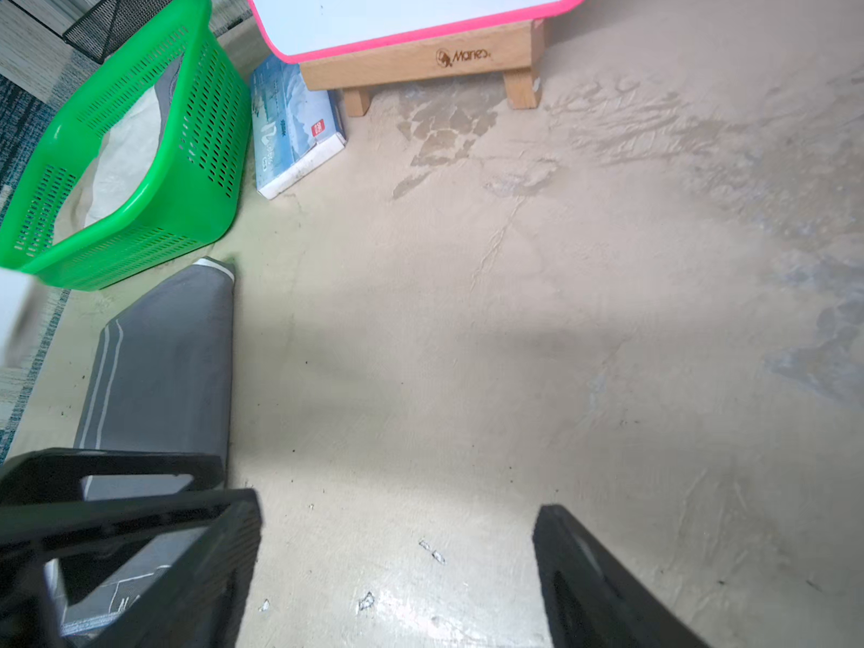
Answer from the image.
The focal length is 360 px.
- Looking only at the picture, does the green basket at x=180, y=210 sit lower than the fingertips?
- no
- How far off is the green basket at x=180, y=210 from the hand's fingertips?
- 0.343 m
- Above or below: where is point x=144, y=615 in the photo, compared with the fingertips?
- below
